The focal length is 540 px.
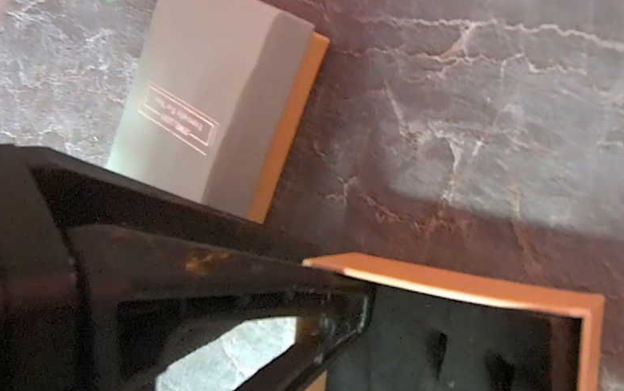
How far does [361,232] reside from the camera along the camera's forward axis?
171 millimetres

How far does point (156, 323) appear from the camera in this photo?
10.6cm

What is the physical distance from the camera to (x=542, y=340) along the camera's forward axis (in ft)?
0.408

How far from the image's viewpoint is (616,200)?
4.93 inches

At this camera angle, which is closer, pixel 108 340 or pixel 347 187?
pixel 108 340

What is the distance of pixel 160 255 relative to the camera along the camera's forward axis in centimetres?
11.0

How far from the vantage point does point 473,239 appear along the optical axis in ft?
0.489

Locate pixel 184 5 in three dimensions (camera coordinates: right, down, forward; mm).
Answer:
(-37, -55, 176)

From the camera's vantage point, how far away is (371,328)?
0.156 meters

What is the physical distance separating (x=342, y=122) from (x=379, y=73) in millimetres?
20

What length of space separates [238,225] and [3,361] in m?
0.076

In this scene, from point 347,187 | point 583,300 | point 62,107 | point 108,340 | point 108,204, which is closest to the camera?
point 108,340

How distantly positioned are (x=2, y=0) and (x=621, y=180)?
130mm

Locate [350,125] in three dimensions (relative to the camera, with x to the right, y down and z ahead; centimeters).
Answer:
(1.4, -2.1, 17.5)

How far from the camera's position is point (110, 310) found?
0.313ft

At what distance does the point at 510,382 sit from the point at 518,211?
0.136ft

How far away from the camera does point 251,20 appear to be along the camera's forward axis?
15.9cm

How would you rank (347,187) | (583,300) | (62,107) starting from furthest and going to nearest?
(62,107), (347,187), (583,300)

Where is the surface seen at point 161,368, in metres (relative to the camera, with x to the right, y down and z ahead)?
(-0.025, 0.028, 0.107)

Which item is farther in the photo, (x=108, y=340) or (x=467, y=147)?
(x=467, y=147)

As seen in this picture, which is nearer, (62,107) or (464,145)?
(464,145)

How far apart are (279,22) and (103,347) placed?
0.094m
